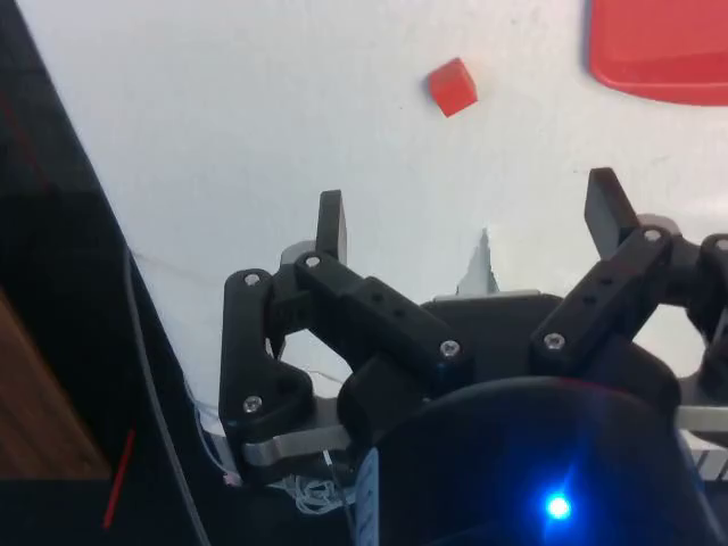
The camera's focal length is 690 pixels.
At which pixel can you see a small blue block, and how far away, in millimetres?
No small blue block in this image.
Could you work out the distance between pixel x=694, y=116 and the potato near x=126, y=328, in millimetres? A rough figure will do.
Potato not found.
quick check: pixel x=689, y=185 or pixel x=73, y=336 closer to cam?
Pixel x=689, y=185.
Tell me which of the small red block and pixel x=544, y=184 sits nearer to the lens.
The small red block.
